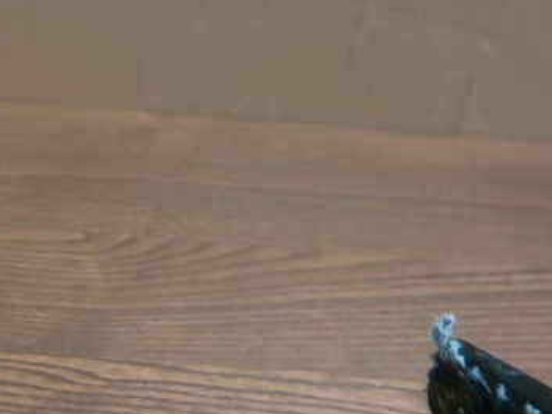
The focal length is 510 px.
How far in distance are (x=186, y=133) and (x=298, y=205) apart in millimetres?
172

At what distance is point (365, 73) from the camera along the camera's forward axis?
61.3cm

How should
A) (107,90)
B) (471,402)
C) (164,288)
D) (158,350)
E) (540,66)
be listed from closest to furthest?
1. (471,402)
2. (158,350)
3. (164,288)
4. (107,90)
5. (540,66)

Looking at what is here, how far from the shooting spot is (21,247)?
361 millimetres

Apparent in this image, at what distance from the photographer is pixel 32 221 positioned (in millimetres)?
390

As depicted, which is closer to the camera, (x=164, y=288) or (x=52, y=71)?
(x=164, y=288)

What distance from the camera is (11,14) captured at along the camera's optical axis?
528 mm

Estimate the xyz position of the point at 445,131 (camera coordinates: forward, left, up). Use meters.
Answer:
(0.663, -0.204, 0.094)

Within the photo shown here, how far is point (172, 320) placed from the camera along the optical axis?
1.082 feet

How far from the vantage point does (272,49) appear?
1.921 ft

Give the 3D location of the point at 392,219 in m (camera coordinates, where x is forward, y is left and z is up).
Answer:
(0.474, -0.099, -0.010)

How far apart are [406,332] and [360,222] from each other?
126 millimetres

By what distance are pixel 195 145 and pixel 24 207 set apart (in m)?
0.197

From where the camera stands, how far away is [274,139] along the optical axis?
0.583 m

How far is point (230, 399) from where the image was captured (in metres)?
0.289

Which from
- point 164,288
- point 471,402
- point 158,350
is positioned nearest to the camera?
point 471,402

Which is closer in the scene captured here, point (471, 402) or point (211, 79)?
point (471, 402)

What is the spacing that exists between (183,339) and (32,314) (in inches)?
3.89

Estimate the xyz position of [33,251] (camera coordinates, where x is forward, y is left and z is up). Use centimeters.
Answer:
(36.2, 18.1, -3.4)

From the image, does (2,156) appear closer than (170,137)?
Yes

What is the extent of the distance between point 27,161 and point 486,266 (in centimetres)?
41.6

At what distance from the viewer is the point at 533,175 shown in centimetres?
58.9

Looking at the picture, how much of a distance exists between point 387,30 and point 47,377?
1.633ft
